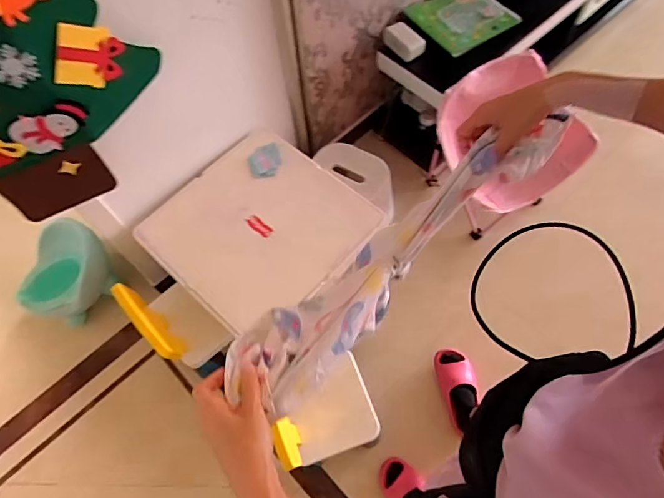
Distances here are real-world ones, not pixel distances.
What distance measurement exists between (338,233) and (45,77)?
29.93 inches

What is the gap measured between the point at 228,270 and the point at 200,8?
0.637 m

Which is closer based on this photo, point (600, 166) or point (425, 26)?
point (425, 26)

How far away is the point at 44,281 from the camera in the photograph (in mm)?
1492

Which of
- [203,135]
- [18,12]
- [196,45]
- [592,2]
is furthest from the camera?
[592,2]

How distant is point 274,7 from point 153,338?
913mm

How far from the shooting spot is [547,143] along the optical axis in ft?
1.770

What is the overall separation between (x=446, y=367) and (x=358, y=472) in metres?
0.414

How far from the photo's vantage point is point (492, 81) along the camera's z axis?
4.484 feet

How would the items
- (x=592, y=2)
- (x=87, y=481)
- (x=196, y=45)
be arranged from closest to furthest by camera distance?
(x=196, y=45) < (x=87, y=481) < (x=592, y=2)

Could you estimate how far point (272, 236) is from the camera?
124.1 centimetres

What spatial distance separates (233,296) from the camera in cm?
119.6

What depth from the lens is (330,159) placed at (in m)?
1.543

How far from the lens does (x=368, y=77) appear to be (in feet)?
5.388

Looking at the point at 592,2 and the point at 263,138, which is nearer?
the point at 263,138

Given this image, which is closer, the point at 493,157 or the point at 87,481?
the point at 493,157

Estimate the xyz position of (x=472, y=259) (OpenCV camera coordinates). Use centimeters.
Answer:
(51.2, 3.7, 161.4)

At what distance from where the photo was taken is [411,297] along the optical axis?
1595 mm

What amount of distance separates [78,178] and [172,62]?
35.5 centimetres

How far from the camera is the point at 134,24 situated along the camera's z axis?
0.983m

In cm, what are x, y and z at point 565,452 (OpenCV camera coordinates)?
(15.6, 13.6, 29.7)

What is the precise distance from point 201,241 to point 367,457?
0.808 metres

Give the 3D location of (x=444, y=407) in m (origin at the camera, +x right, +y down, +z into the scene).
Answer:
(0.361, 0.507, 1.422)
